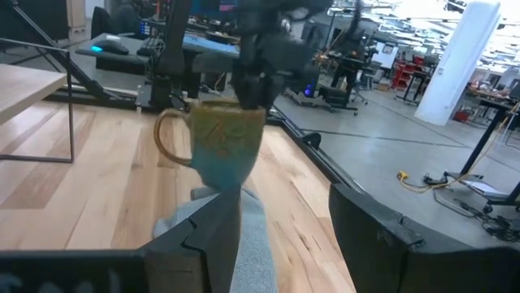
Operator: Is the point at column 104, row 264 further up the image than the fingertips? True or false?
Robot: False.
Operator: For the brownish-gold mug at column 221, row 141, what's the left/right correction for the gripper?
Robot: Looks like 6.0 cm to the left.
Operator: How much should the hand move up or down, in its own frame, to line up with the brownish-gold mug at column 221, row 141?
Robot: Move the gripper 5.4 cm down.
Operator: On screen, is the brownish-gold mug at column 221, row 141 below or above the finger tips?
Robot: The brownish-gold mug at column 221, row 141 appears above the finger tips in the image.
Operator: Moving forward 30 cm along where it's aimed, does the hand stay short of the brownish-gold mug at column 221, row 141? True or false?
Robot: false
